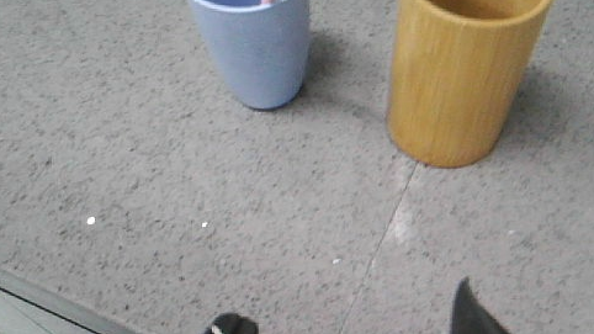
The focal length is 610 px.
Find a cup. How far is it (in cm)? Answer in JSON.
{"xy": [256, 41], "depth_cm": 36.3}
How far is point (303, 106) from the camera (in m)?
0.442
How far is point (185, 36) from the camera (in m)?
0.481
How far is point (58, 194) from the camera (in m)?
0.405
